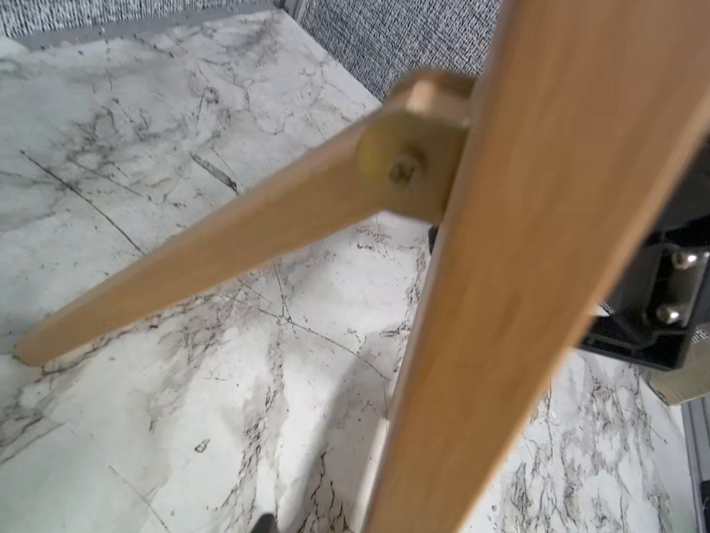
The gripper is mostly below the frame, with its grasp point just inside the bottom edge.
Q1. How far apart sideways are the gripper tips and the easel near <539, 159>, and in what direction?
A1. 1.8 cm to the right

